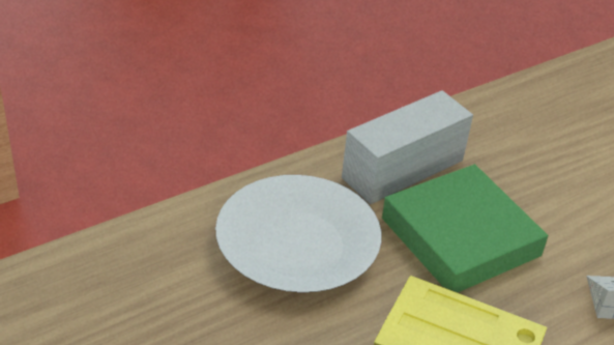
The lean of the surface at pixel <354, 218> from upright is 59°.
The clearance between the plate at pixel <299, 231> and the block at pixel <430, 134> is 1.7 centimeters.
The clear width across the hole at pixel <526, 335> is 1.5 centimeters.
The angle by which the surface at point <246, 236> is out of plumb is 61°.
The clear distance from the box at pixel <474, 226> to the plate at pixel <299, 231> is 1.5 centimeters.
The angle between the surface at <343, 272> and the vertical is 59°.
